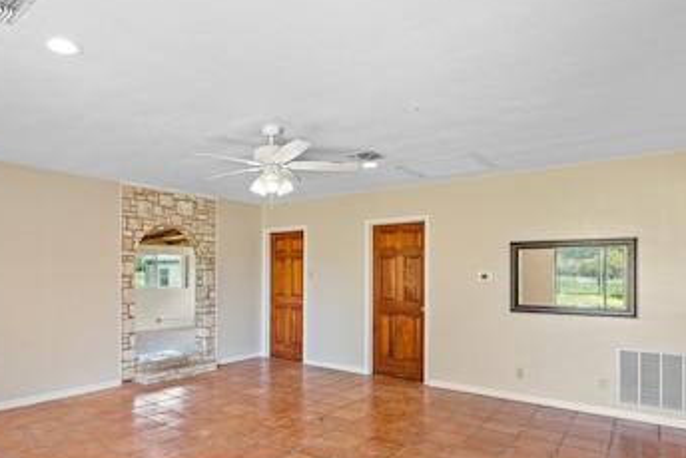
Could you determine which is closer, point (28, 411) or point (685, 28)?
point (685, 28)

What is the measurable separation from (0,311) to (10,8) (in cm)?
340

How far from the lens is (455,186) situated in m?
5.99

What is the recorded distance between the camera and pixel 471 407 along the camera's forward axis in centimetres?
494

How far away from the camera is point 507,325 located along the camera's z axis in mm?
5514

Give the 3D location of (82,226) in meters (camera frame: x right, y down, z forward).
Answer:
(-2.97, -0.02, 4.94)

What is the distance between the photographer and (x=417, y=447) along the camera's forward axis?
3.68 m

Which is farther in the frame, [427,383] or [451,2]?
[427,383]

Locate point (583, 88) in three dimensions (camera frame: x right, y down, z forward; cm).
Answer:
(140, -80, 337)

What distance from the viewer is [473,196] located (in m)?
5.88

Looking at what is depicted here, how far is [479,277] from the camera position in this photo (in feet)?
18.9

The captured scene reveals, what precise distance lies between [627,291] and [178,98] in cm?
447

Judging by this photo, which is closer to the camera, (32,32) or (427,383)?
(32,32)

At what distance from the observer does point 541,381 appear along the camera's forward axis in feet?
17.2

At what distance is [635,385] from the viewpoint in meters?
4.83

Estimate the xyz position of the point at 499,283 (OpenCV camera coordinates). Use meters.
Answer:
(1.66, 0.69, 5.62)

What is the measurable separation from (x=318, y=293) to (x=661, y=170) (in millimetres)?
4033

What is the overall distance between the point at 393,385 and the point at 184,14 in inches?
190

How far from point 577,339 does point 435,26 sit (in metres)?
3.90

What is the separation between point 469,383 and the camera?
5.62 m

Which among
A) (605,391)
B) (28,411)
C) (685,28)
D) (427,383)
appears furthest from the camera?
(427,383)

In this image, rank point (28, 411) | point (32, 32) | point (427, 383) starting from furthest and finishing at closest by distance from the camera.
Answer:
point (427, 383), point (28, 411), point (32, 32)

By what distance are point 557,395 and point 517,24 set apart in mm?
3997
